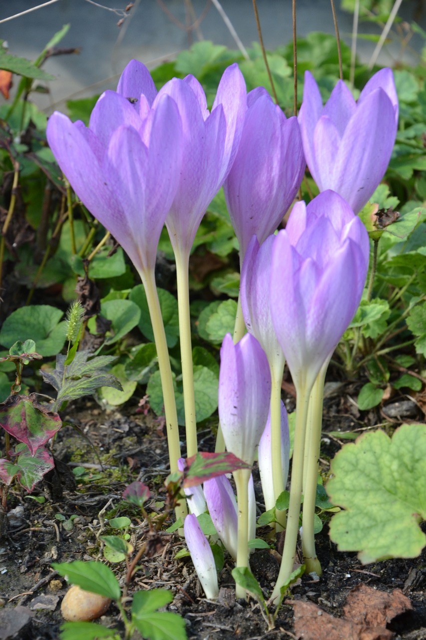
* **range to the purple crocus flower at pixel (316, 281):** 28.5 cm
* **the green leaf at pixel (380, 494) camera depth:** 33.2 cm
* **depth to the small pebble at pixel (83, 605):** 33.1 cm
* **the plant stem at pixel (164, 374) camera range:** 33.5 cm
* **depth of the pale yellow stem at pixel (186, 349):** 34.1 cm
